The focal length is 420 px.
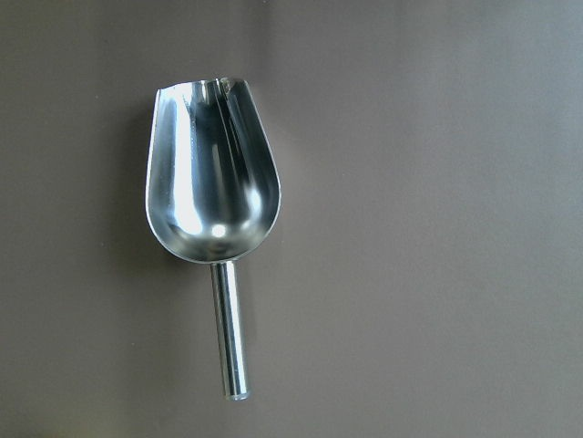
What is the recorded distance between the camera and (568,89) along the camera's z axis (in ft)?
1.106

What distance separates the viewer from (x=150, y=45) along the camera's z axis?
338 mm

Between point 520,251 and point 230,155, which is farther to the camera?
point 520,251

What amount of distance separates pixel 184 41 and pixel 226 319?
0.724ft

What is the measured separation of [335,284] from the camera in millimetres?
343

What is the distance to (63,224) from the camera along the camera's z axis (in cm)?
34.2

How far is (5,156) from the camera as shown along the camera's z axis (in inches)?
13.41

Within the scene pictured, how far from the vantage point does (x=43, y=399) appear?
0.346 meters

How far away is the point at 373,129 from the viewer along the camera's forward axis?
0.339m

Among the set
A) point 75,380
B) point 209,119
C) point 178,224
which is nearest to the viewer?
point 178,224

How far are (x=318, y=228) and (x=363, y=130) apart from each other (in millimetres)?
87

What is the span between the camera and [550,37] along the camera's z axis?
33.6 centimetres

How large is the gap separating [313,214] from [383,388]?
0.501ft

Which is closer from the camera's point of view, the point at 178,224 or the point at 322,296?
the point at 178,224

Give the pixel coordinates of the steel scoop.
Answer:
[214,182]

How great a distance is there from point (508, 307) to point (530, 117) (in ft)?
0.506

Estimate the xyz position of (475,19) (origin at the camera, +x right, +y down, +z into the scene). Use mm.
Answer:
(146, -158, 336)

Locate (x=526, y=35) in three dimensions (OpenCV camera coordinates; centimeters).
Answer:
(18.7, -14.6, 33.6)
